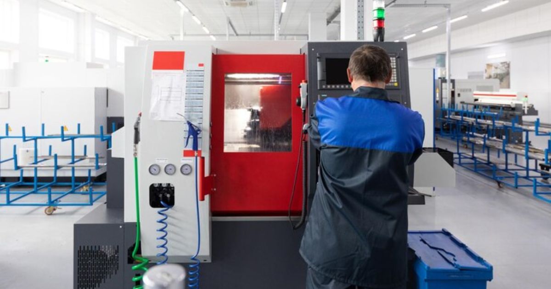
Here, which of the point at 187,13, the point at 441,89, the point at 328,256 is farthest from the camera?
the point at 187,13

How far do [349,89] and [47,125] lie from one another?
5.41 meters

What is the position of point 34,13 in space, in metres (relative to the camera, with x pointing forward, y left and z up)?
(9.45, 5.80, 3.15)

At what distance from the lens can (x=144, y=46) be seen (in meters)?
2.06

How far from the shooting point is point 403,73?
199cm

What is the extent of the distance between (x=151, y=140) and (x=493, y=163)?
619 cm

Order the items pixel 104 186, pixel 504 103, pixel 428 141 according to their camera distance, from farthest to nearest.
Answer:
pixel 504 103 → pixel 104 186 → pixel 428 141

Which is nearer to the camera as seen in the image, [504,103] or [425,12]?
[504,103]

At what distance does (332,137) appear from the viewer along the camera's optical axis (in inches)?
57.8

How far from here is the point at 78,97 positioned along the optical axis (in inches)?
229

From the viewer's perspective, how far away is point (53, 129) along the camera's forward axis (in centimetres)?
585

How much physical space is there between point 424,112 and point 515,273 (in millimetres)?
2440

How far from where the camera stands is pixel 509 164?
6.88 meters

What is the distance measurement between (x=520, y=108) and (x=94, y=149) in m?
7.68

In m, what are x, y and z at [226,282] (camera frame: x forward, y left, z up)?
(2.20, 0.27, -0.77)

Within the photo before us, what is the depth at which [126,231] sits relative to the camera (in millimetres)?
2088

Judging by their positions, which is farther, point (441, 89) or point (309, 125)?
point (441, 89)

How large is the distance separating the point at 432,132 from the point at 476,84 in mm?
5917

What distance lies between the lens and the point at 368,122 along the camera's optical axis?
1.43m

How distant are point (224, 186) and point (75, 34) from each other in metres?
11.6

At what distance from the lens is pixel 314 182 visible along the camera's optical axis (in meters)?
1.95

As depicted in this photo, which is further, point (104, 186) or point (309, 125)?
point (104, 186)

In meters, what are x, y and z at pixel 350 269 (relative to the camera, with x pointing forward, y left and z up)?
(1.45, -0.28, -0.46)
